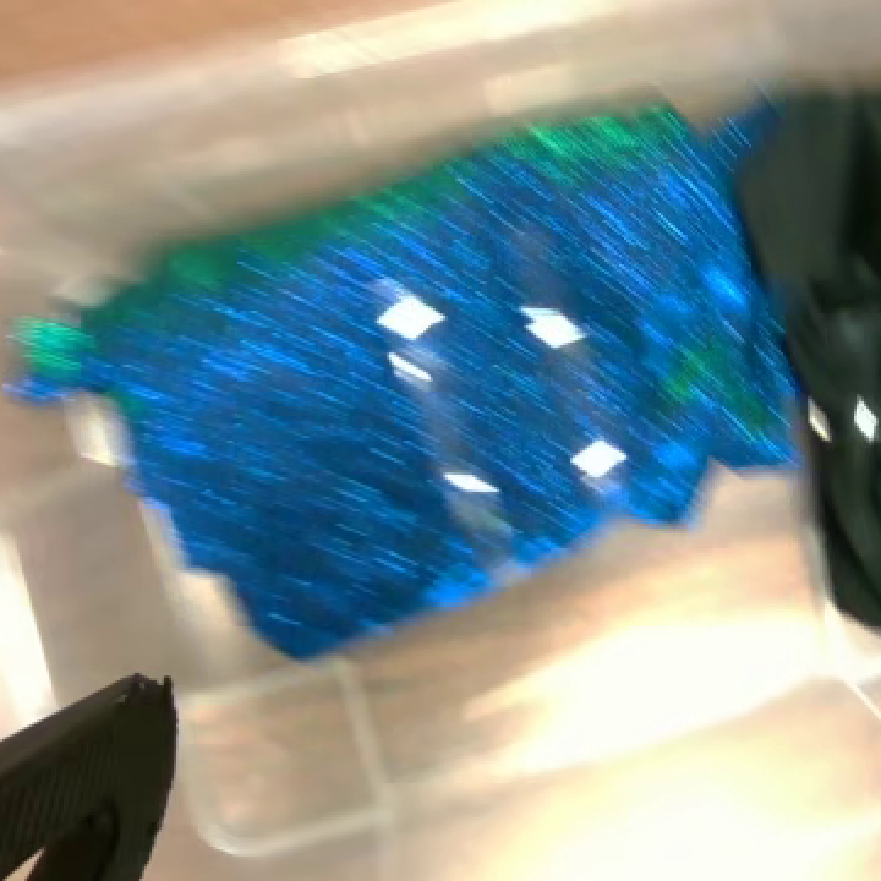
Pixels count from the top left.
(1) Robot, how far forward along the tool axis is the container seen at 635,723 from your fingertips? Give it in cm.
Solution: 19
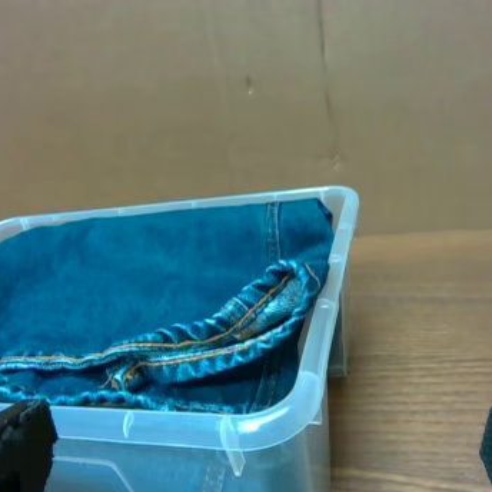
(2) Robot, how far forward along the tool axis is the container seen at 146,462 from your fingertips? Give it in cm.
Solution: 7
